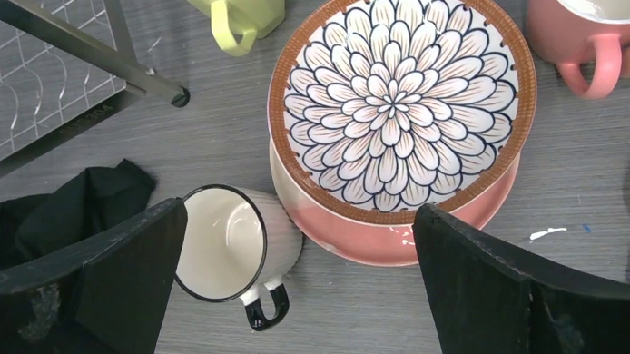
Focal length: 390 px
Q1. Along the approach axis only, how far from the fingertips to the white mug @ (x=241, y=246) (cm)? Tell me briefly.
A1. 8.6 centimeters along the approach axis.

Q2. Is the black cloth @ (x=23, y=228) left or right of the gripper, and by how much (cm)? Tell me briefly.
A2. From here, 29.3 centimeters left.

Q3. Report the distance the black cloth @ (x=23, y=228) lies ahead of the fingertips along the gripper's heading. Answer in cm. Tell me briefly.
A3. Roughly 13.0 centimeters.

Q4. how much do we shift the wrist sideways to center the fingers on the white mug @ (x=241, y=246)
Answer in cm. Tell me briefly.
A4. 5.3 centimeters left.

